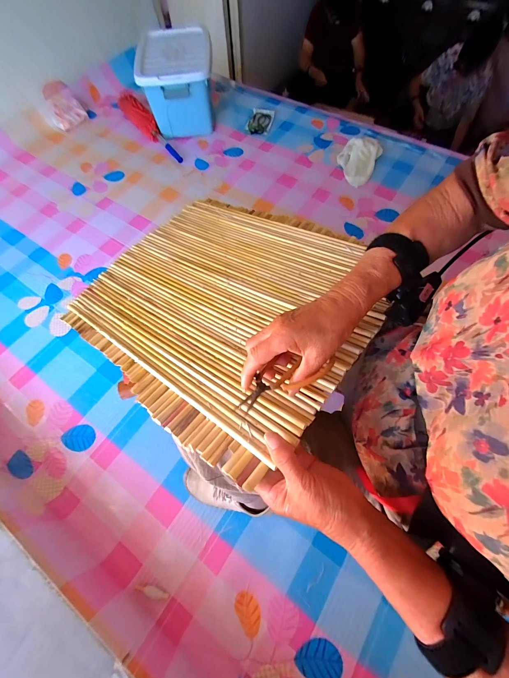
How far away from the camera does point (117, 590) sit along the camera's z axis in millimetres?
561

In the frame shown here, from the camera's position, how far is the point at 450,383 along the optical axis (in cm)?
23.2

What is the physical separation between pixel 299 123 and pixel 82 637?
159.8cm

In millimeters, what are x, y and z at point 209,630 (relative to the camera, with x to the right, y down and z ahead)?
(-93, 604, 565)

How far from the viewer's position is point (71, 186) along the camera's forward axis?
107.1 centimetres

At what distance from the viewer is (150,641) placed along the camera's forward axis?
51.7 cm

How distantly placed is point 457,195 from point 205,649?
87.1cm

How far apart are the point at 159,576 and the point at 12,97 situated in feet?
7.175

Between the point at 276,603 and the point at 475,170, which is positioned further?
the point at 276,603

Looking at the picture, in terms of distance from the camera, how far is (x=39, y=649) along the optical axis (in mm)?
429

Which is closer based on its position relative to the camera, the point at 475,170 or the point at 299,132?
the point at 475,170

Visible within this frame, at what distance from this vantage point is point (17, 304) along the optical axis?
86.0 cm

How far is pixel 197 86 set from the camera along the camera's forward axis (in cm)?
100.2

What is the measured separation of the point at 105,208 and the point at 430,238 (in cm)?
112.0

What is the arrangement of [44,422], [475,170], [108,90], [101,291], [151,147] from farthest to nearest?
[108,90], [151,147], [44,422], [101,291], [475,170]

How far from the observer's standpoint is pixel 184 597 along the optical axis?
0.581 meters

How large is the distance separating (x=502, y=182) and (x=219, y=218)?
46.4 cm

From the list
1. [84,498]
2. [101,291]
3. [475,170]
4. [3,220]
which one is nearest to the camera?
[475,170]

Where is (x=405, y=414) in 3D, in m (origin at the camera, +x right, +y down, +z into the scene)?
(0.163, 0.082, 0.295)

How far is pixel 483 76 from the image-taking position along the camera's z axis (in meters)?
1.303

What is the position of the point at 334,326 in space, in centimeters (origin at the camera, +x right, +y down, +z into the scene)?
(7.9, -1.2, 26.9)

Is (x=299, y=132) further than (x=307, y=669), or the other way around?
(x=299, y=132)

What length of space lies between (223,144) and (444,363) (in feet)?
4.108
